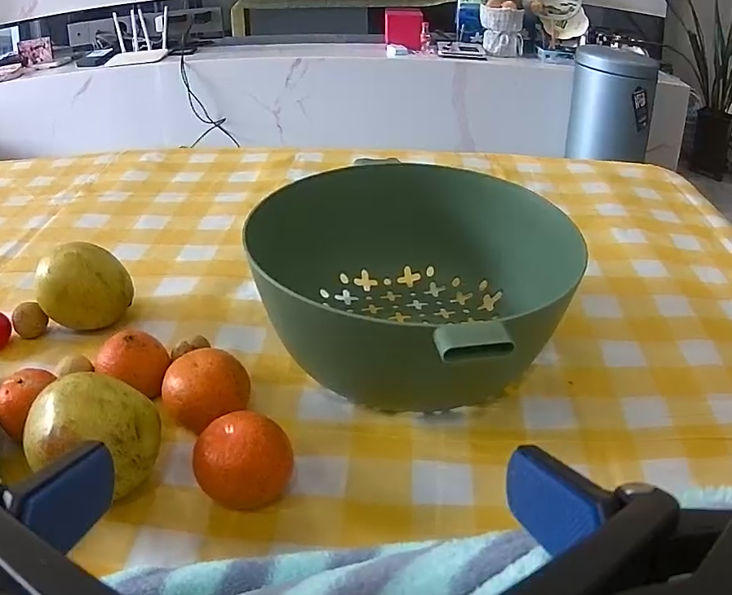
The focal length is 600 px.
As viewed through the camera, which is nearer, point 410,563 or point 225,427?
point 410,563

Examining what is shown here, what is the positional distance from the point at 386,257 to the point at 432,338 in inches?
7.06

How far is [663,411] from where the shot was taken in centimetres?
32.9

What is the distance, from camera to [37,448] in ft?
0.793

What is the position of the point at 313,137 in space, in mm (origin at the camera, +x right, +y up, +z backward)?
(-157, 495, -1847)

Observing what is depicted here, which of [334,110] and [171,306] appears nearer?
[171,306]

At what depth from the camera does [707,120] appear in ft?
5.828

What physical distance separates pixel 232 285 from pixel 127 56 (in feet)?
5.582

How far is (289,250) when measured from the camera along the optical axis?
388 mm

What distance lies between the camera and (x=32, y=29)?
6.259ft

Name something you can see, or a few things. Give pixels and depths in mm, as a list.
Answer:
- orange [242,460]: 255 mm
- yellow checked tablecloth [689,325]: 402 mm
- striped teal towel [290,575]: 193 mm

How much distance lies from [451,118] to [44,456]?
1729mm

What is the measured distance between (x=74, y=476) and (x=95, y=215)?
1.641 feet

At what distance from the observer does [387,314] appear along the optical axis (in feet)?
1.346

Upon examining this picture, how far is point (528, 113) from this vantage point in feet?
5.824

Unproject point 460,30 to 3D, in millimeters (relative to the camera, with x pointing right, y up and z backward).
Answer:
(322, 870, -1859)

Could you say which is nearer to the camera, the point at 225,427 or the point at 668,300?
the point at 225,427

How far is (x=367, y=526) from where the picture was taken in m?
0.268
